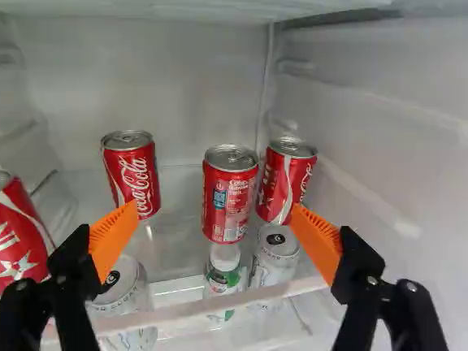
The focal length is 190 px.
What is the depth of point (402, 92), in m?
0.15
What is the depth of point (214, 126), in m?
0.38
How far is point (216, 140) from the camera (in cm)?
39.1
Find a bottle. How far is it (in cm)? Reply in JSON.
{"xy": [222, 269], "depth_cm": 24.5}
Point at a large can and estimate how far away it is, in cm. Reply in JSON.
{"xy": [229, 164], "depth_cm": 18.5}
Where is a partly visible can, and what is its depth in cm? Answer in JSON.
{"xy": [124, 294], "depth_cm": 19.0}
